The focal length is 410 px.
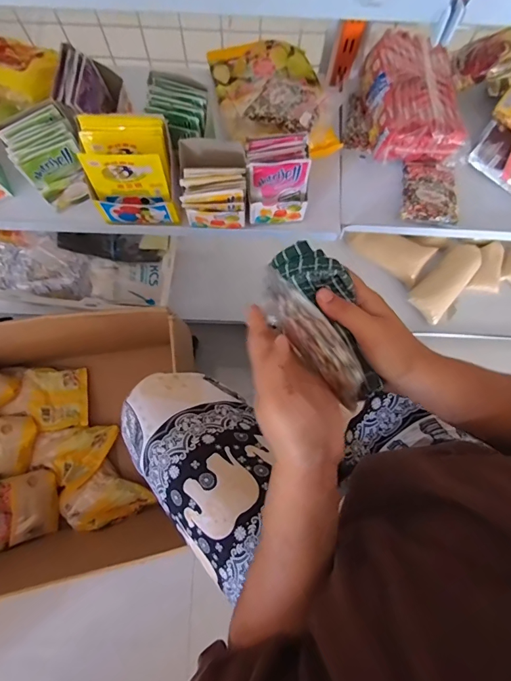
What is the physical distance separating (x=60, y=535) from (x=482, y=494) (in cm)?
100.8

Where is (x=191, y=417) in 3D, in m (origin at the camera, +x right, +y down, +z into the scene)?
(-0.081, 0.098, 0.524)

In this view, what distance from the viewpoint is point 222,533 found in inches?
18.82

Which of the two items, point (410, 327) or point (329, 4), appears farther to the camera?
point (410, 327)

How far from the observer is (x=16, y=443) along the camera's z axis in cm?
91.6

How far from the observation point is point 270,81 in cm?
60.6

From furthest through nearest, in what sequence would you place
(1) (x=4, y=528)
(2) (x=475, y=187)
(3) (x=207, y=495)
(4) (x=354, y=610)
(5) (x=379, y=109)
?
(1) (x=4, y=528) > (2) (x=475, y=187) > (5) (x=379, y=109) > (3) (x=207, y=495) > (4) (x=354, y=610)

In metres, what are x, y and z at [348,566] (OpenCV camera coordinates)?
(0.070, 0.171, 0.312)

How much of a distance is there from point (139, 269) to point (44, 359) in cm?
31.2

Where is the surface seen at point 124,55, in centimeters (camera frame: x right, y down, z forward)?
(-21.8, -47.4, 68.6)

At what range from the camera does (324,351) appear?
0.327 meters

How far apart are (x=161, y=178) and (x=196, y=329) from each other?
608mm

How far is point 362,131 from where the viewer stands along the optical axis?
0.629 m

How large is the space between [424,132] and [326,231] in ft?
0.608

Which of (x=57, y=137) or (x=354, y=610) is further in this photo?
(x=57, y=137)

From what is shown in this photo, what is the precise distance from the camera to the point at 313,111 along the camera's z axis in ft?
1.908

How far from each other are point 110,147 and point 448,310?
0.847 metres

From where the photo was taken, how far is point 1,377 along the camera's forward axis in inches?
35.84

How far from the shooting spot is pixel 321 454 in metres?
0.308

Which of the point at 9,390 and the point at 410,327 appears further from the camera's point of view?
the point at 410,327

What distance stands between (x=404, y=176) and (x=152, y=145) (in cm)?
37.4

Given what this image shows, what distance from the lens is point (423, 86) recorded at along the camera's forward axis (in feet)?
1.914

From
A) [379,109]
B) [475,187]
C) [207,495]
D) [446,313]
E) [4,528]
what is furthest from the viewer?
[446,313]
